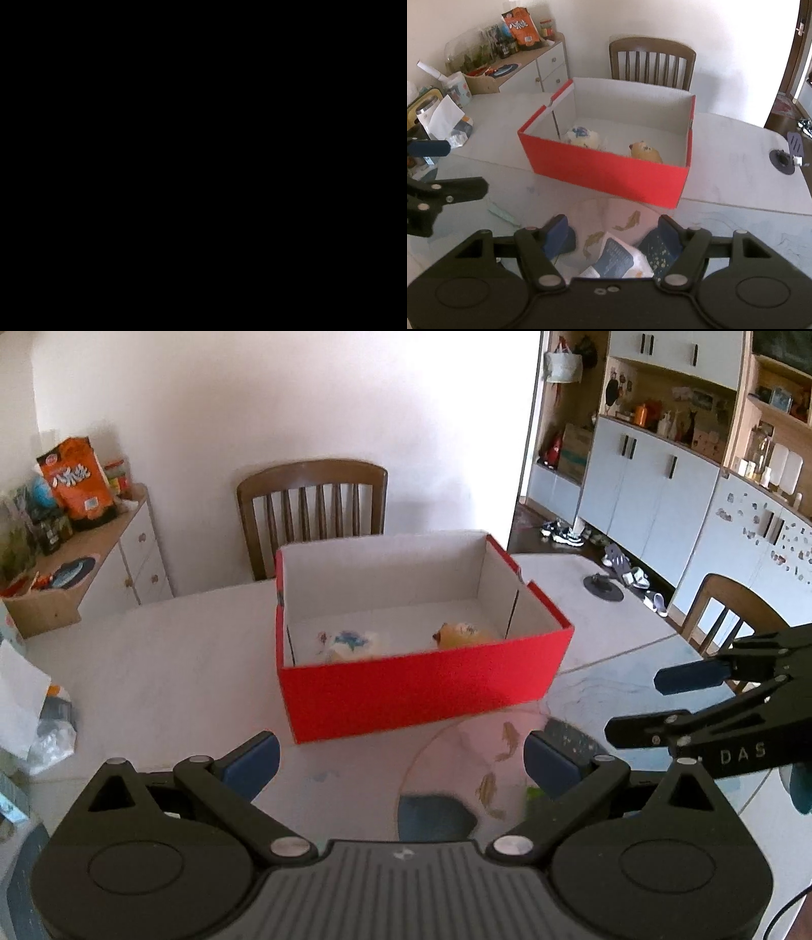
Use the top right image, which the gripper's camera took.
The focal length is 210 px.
camera range to the blue-and-white toy at <582, 137>: 0.385 m
dist the snack-covered sideboard at <527, 61> to the wooden chair at <652, 45>: 0.626 m
farthest of the red box at <607, 171> and the pale marble-look table at <734, 156>: the pale marble-look table
the wooden chair at <652, 45> or the dark blue packet at <617, 259> farther away: the wooden chair
estimated depth of the snack-covered sideboard at <527, 61>: 0.840 m
range to point <768, 69>: 0.753 m
the blue-and-white toy at <582, 137> / the red box at <607, 171> distance: 0.113 m
